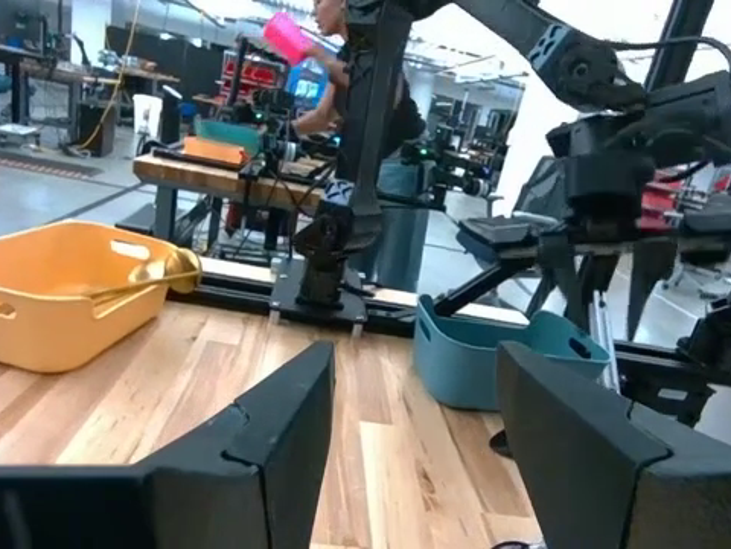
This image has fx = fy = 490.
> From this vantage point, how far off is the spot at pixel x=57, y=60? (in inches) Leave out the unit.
180.4
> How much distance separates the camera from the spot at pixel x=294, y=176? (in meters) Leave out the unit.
1.666
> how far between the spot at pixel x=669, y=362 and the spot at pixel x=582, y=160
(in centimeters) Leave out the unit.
49.6
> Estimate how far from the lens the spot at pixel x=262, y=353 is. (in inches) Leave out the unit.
21.5
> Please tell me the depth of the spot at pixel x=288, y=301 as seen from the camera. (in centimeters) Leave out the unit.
65.1
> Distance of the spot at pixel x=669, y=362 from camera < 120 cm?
Yes
